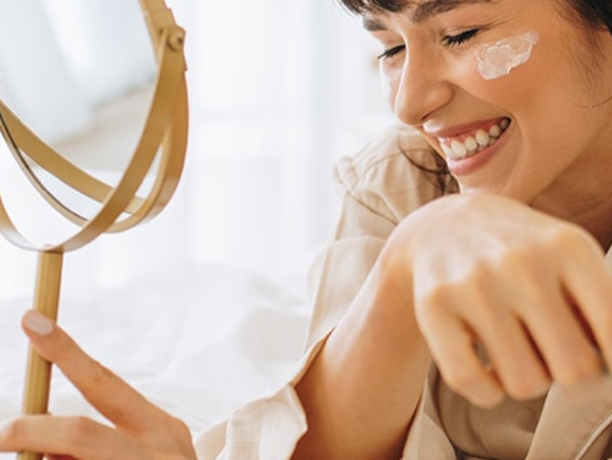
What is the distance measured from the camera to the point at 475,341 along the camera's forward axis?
84cm

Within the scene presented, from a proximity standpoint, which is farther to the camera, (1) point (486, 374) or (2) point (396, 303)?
(2) point (396, 303)

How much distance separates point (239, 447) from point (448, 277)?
16.0 inches

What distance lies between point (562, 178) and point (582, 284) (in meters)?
0.65

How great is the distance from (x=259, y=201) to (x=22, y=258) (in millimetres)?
519

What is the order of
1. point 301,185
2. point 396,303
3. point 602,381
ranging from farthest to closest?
point 301,185 → point 396,303 → point 602,381

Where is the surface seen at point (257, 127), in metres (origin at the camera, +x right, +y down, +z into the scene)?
(-0.10, -0.21, 3.28)

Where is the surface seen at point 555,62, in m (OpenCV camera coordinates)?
(0.18, -0.12, 1.15)

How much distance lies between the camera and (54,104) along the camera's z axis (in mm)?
860

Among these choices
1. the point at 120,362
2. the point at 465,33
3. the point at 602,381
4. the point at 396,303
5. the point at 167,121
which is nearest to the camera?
the point at 602,381

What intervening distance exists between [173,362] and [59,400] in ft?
0.58

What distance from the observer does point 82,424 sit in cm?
89

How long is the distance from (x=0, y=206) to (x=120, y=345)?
841 mm

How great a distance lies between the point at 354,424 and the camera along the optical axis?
1.01 m

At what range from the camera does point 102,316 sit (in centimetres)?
181

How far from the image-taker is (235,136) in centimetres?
326

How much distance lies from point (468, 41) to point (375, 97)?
2.40 m

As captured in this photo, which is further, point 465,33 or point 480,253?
point 465,33

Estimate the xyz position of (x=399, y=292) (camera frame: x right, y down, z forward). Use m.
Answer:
(0.05, 0.03, 0.90)

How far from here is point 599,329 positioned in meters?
0.62

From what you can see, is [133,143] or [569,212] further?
[569,212]

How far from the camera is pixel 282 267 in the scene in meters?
3.30

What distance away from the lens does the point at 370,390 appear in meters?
0.99
